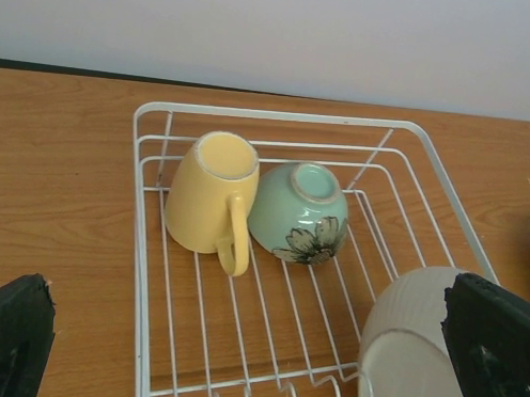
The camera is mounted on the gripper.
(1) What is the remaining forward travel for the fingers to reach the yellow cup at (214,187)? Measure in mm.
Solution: Roughly 229 millimetres.
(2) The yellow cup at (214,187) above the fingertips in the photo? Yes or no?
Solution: Yes.
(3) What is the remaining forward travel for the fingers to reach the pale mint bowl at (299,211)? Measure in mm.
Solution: Roughly 278 millimetres.
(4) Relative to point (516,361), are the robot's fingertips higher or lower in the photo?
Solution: Higher.
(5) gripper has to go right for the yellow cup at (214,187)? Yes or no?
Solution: No.
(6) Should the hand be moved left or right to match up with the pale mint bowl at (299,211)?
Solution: Right.
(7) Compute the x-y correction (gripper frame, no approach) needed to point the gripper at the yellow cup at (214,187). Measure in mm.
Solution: 25 millimetres to the left / 103 millimetres down.
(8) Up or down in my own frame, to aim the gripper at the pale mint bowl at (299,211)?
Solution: Down.
